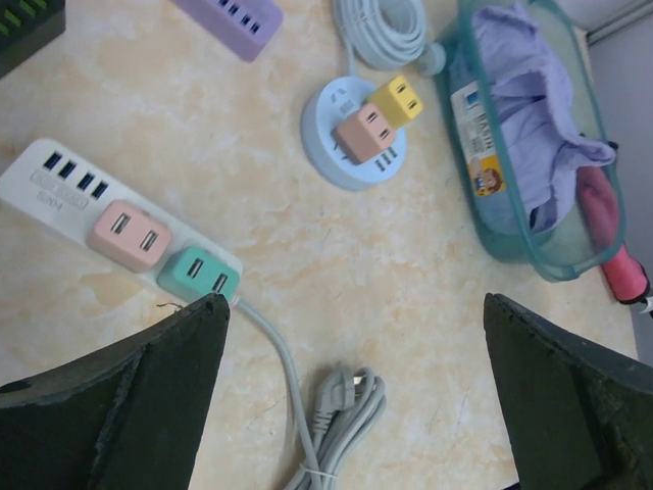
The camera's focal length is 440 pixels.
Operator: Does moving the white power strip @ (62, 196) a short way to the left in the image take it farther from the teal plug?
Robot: Yes
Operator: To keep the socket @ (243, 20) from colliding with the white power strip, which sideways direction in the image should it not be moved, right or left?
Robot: Left
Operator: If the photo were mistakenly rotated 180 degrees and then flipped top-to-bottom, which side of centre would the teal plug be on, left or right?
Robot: Right
